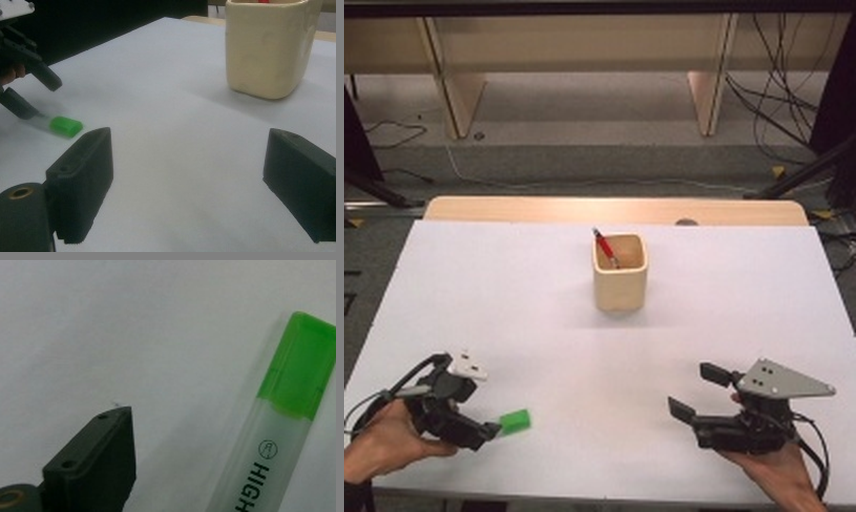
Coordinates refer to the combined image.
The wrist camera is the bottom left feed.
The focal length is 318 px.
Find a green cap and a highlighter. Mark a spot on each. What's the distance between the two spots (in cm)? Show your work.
Green cap: at (301, 363), depth: about 13.0 cm
Highlighter: at (249, 484), depth: about 12.8 cm
Difference across the image: about 5.4 cm
Depth difference = 13.0 - 12.8 = 0.2 cm
Total distance = sqrt(difference across the image^2 + depth difference^2) = sqrt(5.4^2 + 0.2^2) = 5.4 cm
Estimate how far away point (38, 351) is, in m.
0.138
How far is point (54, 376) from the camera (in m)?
0.136
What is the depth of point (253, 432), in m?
0.131
